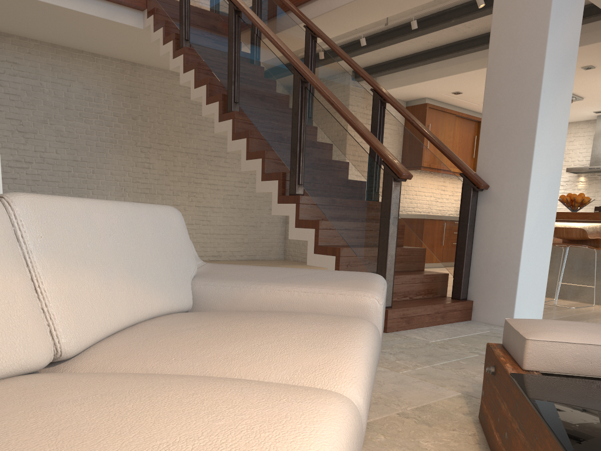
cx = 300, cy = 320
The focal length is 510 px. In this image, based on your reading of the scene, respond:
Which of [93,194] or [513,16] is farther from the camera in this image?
[93,194]

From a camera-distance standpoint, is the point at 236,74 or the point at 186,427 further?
the point at 236,74

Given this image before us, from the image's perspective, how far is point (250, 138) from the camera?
14.9ft

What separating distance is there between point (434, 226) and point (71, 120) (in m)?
5.43

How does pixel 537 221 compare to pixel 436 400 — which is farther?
pixel 537 221

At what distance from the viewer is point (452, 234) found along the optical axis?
13.4 feet

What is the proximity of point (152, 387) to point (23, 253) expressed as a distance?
51cm

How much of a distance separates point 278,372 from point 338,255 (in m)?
2.76

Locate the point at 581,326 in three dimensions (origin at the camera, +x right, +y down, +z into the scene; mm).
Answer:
(901, 17, 1638)

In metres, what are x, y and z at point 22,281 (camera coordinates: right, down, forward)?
(-0.58, -0.08, 1.07)

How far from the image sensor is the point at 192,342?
1.24 m

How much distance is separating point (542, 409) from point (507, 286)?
9.38ft

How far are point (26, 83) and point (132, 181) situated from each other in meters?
1.76

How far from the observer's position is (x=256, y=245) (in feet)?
30.2

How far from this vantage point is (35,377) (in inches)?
39.2

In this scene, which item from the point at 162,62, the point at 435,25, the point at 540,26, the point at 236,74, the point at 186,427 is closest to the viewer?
the point at 186,427

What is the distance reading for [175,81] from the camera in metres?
7.79

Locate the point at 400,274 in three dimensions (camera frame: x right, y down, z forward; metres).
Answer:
(0.77, -0.36, 3.93)

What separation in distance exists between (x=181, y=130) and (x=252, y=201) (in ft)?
5.54

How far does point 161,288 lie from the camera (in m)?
1.64

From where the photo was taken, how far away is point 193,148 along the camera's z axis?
816 centimetres

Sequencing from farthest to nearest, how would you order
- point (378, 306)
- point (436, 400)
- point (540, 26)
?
1. point (540, 26)
2. point (436, 400)
3. point (378, 306)

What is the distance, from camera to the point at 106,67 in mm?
7148
